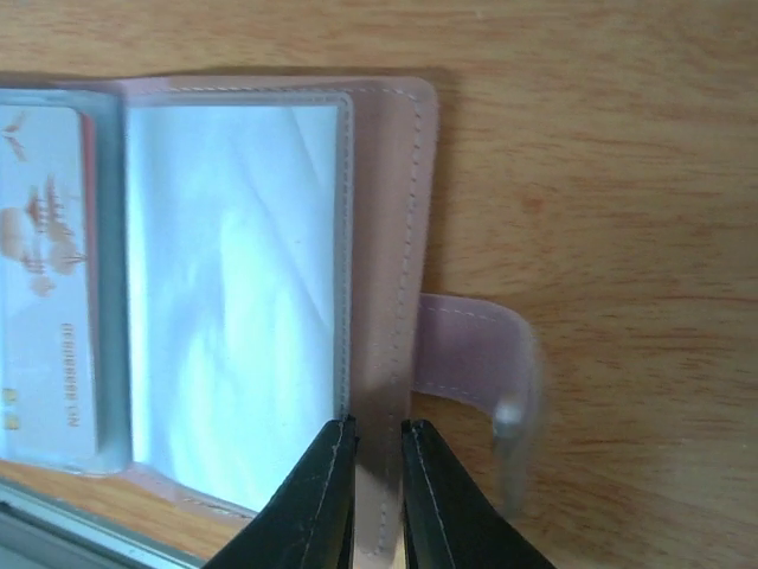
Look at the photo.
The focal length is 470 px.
Which side of the image centre has room free of the printed card at [42, 272], right or left?
Answer:
right
If the printed card at [42, 272] swapped spots with whatever lies at the centre of the frame, would the centre item head right or left?
Answer:
left
